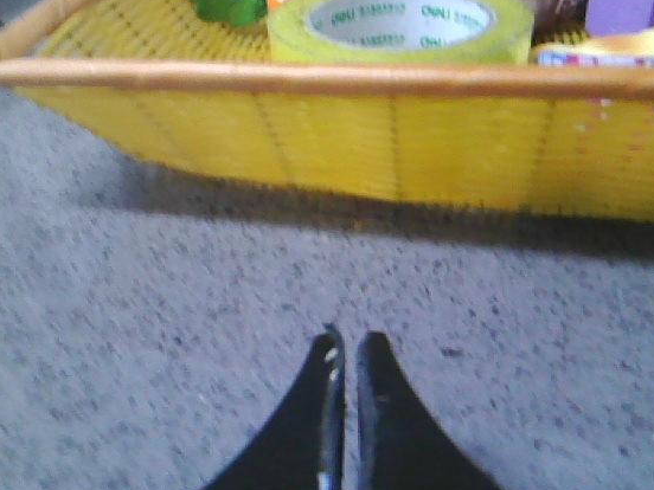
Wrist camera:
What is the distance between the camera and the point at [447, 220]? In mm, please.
around 226 mm
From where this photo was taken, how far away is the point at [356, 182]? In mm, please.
around 227 mm
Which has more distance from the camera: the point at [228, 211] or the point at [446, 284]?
the point at [228, 211]
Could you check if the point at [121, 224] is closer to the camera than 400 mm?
yes
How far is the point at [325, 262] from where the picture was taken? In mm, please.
around 212 mm
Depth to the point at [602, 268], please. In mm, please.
around 200 mm
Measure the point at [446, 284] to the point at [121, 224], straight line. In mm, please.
around 132 mm
